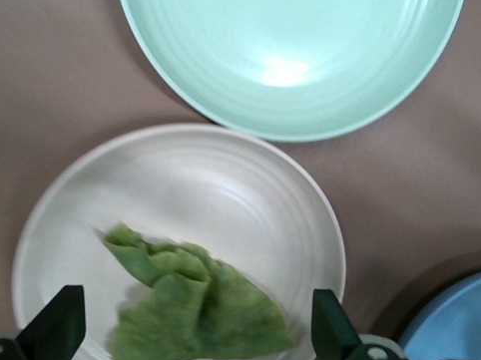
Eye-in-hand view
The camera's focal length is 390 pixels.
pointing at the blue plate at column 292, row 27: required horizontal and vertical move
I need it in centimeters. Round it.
right by 5, up by 14
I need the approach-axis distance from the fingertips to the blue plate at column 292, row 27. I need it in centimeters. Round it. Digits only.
8
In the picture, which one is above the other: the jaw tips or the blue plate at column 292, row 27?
the blue plate at column 292, row 27
